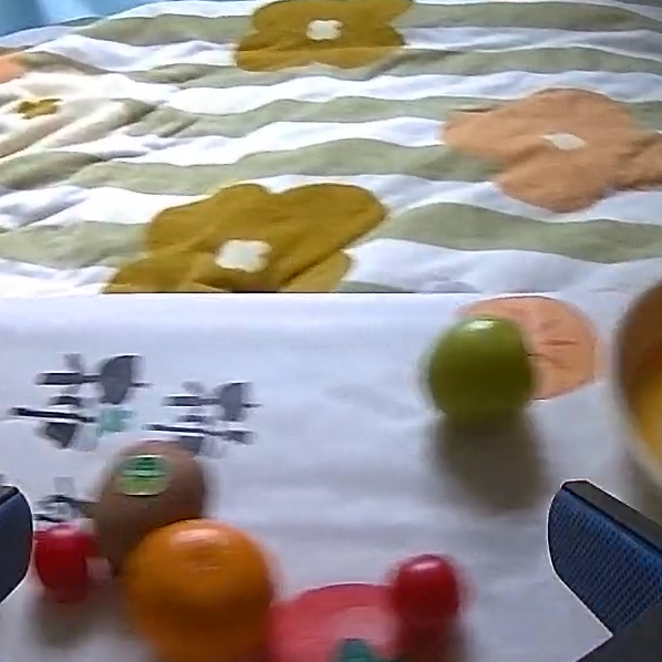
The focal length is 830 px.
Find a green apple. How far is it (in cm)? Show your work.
Pixel: (478, 365)
Endpoints: (425, 370), (533, 370)
Size in pixels = 533 - 425 = 108 px
Actual size ≈ 5.0 cm
Depth = focal length * actual size / size in pixels = 830 * 5.0 / 108 = 38.4 cm
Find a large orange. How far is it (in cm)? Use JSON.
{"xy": [195, 580], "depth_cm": 29.1}
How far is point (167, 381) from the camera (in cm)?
43.9
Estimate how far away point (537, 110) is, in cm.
100.3
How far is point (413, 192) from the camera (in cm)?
88.1
